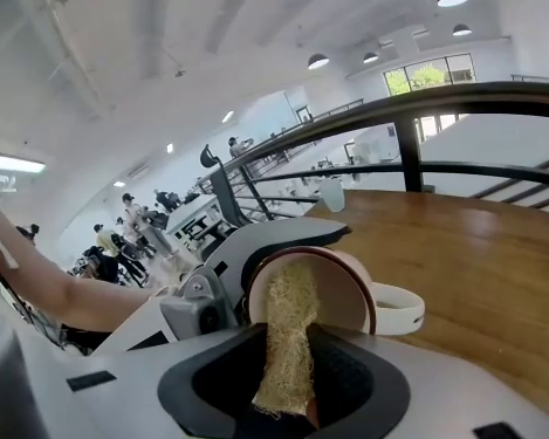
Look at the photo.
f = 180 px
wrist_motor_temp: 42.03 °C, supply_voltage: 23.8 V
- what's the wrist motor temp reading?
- The wrist motor temperature is 42.03 °C.
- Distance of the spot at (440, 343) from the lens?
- 0.154 meters.
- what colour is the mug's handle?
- The mug's handle is white.
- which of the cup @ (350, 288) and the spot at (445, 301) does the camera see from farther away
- The spot at (445, 301).
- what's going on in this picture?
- A gripper is holding a tan, fibrous piece of material at the mouth of a tipped mug on a wooden table, with a railing and people in a large bright room behind it.
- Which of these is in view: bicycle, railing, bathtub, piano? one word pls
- Railing
